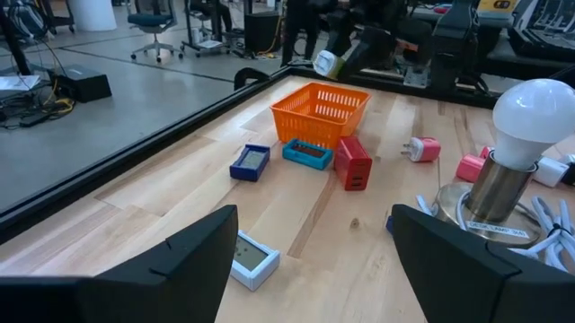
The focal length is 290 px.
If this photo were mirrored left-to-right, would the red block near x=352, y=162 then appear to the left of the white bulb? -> no
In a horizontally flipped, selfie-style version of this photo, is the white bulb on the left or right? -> left
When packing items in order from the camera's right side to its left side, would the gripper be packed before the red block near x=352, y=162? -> no
